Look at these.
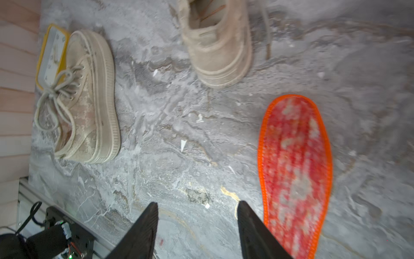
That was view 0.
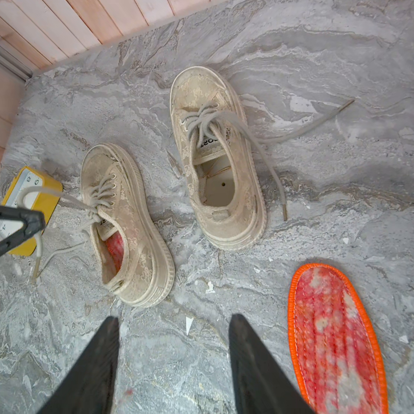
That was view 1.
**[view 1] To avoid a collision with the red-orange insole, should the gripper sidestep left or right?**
Left.

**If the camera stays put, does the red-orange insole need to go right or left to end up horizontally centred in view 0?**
Left.

